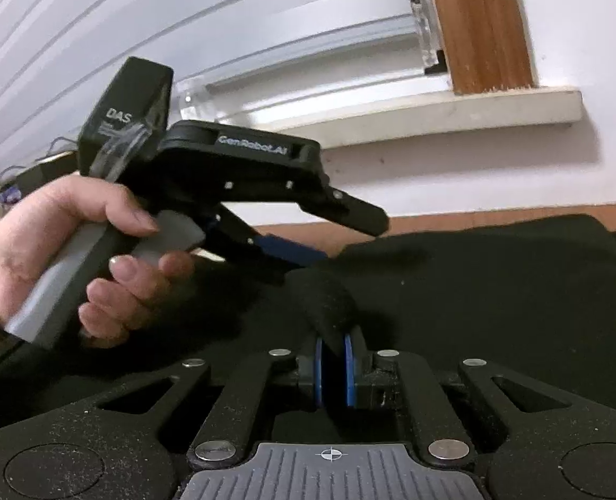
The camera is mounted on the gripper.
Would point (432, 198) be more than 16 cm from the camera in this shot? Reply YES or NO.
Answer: YES.
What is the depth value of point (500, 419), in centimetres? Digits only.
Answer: 6.2
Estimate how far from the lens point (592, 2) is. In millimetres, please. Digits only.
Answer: 229
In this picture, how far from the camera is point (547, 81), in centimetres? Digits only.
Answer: 28.0
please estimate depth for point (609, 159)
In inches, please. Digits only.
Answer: 11.2
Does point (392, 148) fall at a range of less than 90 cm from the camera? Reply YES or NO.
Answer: YES.
